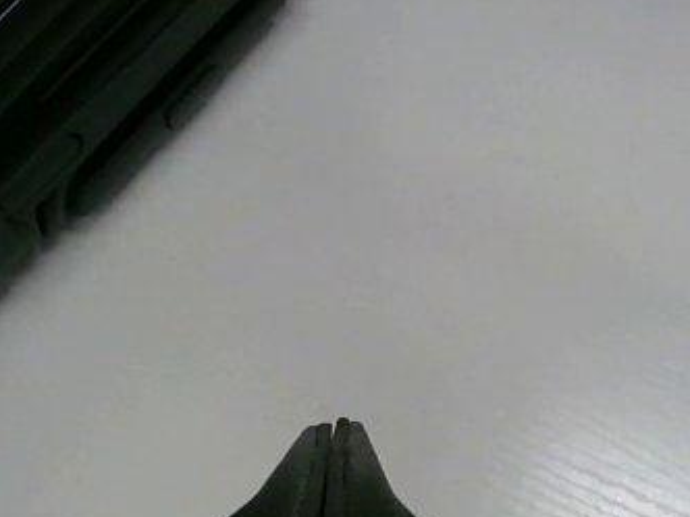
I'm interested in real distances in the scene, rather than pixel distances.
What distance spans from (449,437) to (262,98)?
0.21 m

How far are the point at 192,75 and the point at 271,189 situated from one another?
2.72 inches

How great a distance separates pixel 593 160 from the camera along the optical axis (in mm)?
402

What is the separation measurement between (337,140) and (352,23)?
0.08 metres

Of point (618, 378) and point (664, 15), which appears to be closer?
point (618, 378)

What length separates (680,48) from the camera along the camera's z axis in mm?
431

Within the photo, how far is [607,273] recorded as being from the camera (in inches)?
14.62

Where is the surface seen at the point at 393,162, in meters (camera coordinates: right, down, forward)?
(0.024, -0.047, 0.415)

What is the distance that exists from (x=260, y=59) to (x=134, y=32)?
9.4 centimetres

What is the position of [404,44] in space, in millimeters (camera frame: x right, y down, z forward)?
(32, -114, 454)

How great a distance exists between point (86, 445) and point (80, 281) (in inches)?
3.32

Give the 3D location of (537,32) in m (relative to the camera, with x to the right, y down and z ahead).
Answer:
(0.103, -0.120, 0.447)

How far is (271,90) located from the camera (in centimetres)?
44.8

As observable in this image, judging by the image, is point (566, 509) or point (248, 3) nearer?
point (566, 509)

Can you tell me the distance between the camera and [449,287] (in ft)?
1.24

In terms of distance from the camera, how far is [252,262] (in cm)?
39.6

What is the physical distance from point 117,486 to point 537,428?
0.594 ft

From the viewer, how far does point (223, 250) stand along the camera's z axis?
15.80 inches

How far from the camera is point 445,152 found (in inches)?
16.32

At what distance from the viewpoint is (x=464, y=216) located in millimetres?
395
